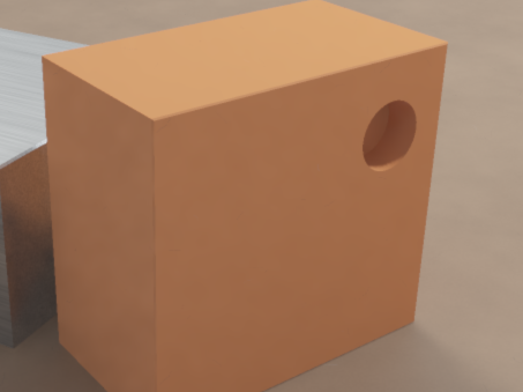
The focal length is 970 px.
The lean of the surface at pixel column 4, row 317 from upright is 0°.
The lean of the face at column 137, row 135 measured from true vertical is 0°.
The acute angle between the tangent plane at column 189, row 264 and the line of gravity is 0°.
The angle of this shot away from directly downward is 63°.
